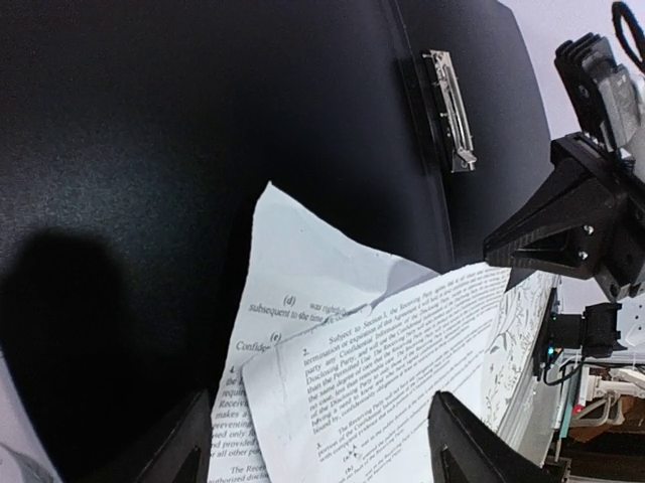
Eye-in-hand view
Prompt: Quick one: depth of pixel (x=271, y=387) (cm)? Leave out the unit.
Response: 12.3

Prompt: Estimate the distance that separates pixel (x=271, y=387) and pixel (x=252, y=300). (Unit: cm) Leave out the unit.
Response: 3.5

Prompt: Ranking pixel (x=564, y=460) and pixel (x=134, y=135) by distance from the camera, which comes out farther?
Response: pixel (x=564, y=460)

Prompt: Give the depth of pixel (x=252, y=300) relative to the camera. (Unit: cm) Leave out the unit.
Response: 12.4

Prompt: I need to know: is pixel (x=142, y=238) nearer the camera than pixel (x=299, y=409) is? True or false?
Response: True

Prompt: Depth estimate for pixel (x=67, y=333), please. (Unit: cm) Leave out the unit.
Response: 8.1

